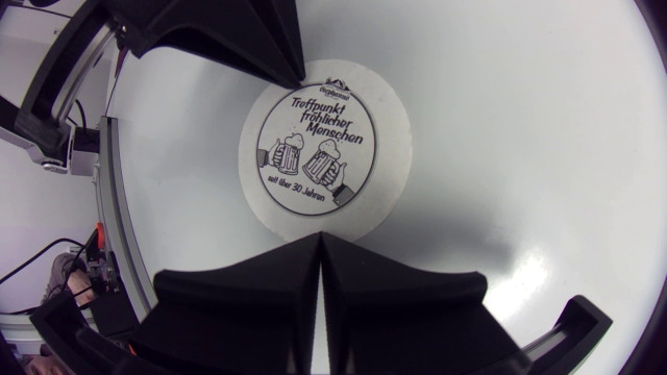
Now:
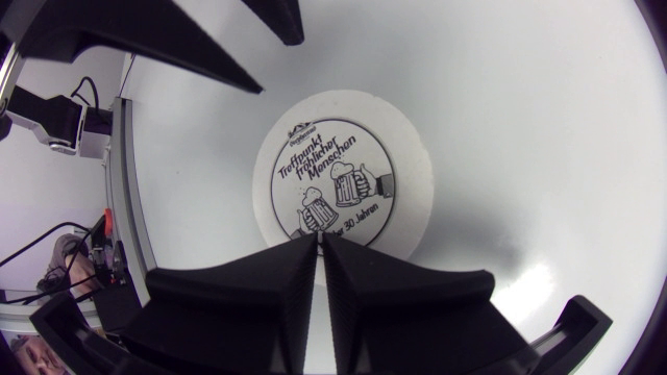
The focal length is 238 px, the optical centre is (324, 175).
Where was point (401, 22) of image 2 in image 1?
[347, 24]
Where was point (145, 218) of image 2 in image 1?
[135, 229]
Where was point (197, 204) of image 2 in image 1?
[178, 210]
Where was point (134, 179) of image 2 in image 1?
[124, 193]
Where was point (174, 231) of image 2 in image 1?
[161, 238]
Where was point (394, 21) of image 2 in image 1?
[340, 24]
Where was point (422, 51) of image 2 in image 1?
[365, 49]
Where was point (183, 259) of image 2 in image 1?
[170, 264]
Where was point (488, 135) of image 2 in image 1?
[431, 121]
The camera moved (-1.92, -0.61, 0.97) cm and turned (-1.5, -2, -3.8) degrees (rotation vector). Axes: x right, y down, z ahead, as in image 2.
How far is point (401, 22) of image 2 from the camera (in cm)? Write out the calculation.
Same point in image 1: (347, 24)
Lens distortion: too large to triangulate
Depth by eye ≈ 10.6 cm
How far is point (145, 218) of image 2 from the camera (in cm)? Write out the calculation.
Same point in image 1: (135, 229)
Lens distortion: too large to triangulate
Depth by eye ≈ 23.8 cm
